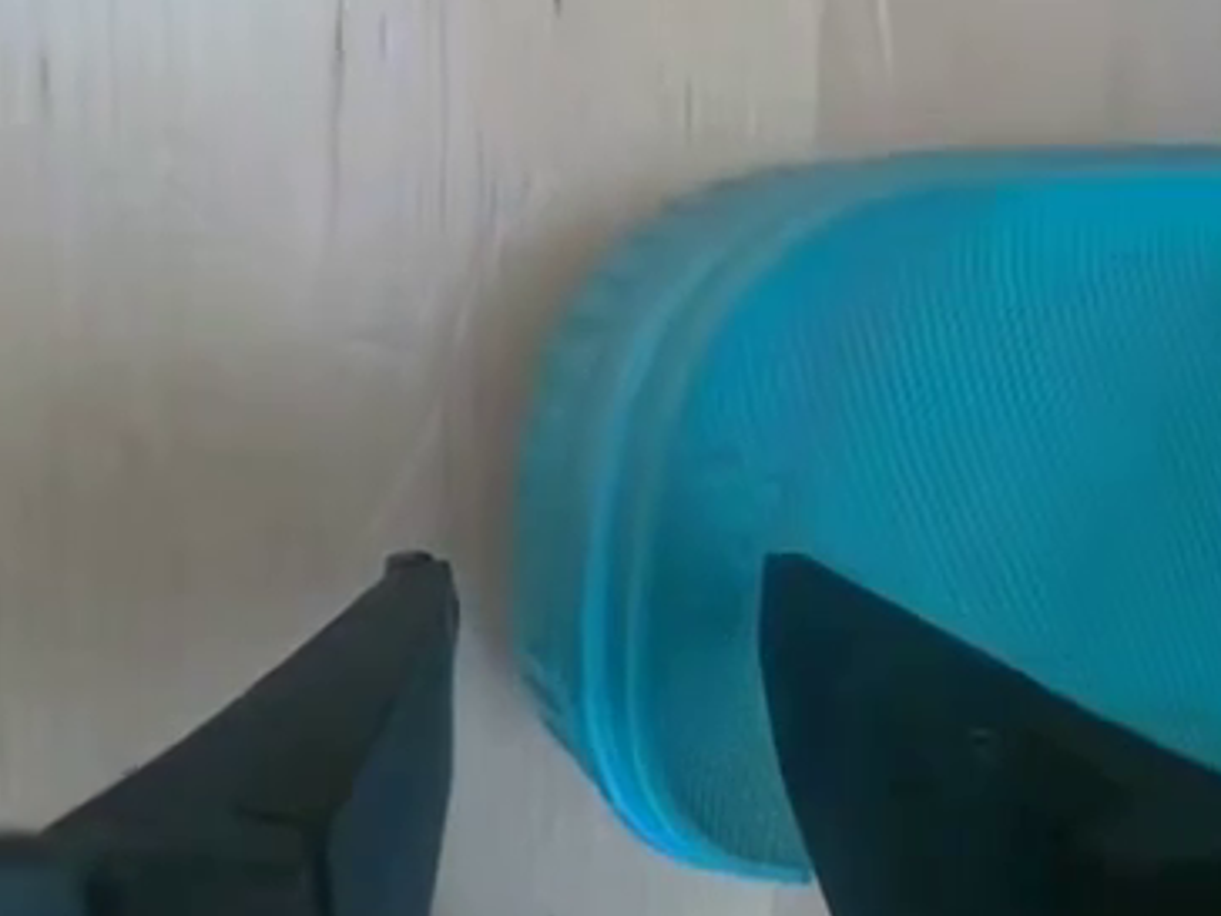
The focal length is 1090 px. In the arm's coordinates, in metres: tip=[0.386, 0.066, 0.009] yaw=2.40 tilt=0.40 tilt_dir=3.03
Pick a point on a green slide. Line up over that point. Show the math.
Green slide: pixel (598, 692)
Spot straight below the gripper: (614, 619)
Offset right in the picture ~ -0.001 m
Offset up in the picture ~ -0.008 m
Picture right, in the arm's axes = (cos(yaw), sin(yaw)) = (cos(2.40), sin(2.40)) = (-0.737, 0.675)
Picture up, in the arm's axes = (-sin(yaw), cos(yaw)) = (-0.675, -0.737)
Move = offset right * picture right + offset up * picture up = -0.001 * (-0.737, 0.675) + (-0.008) * (-0.675, -0.737) = (0.006, 0.005) m
Target = tip + move = (0.386, 0.066) + (0.006, 0.005) = (0.392, 0.071) m
Length of the move = sqrt(0.006**2 + 0.005**2) = 0.008 m
Lined up before moving (within 0.02 m)? 0.008 < 0.02, so yes
